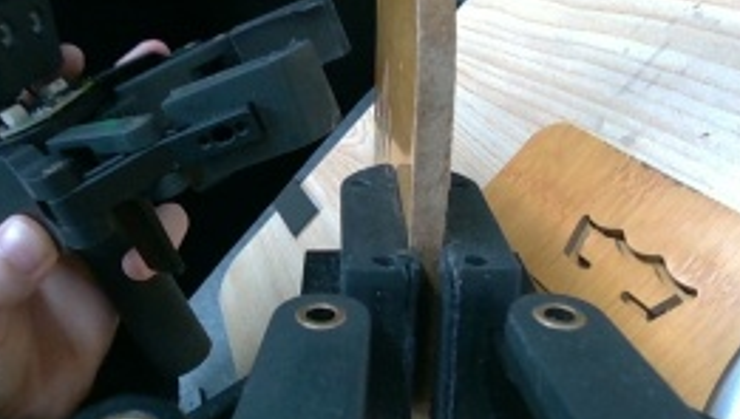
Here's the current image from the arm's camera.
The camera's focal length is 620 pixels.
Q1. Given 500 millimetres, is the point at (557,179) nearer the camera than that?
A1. yes

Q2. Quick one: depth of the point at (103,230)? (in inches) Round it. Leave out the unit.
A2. 6

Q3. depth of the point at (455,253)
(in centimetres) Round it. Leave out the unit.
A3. 8

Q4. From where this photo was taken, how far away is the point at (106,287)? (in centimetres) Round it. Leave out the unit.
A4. 22

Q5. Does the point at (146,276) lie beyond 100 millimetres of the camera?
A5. yes

